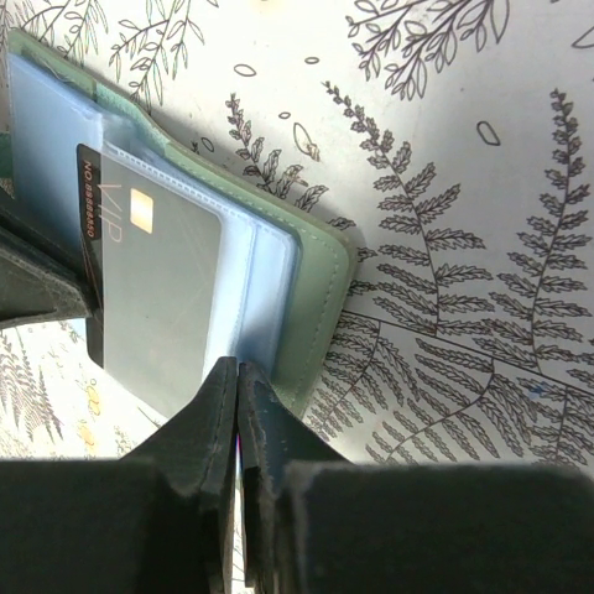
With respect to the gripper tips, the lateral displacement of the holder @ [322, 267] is 0.02 meters to the right.
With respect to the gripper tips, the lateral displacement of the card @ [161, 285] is 0.02 meters to the left.
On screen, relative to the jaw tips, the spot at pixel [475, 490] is lower.
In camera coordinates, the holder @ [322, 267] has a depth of 0.12 meters.
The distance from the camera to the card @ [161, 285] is 0.16 meters.
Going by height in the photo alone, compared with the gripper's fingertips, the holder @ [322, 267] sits higher.
